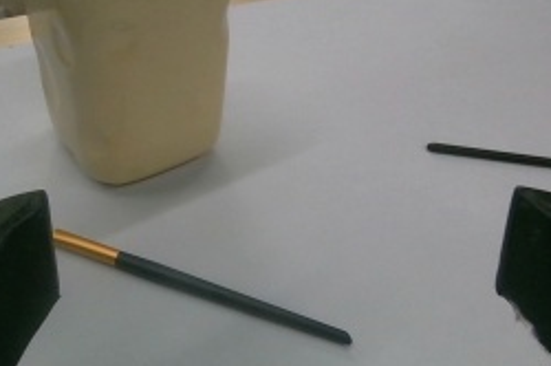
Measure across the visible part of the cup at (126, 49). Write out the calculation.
Actual span: about 9.4 cm
Edge pixels: (41, 64), (228, 33)
Apparent span = sqrt((228 - 41)^2 + (64 - 33)^2) = 190 px
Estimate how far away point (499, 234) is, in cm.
25.5
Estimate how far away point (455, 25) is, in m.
0.451
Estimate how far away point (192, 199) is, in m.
0.259
